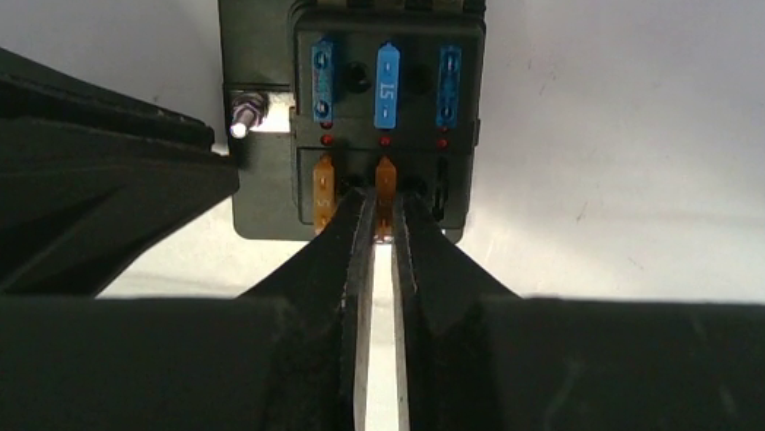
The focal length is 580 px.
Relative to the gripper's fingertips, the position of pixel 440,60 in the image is higher.
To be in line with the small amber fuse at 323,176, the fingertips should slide 12 millimetres to the left.
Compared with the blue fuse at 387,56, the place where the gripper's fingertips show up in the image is lower.
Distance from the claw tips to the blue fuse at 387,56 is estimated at 40 millimetres.
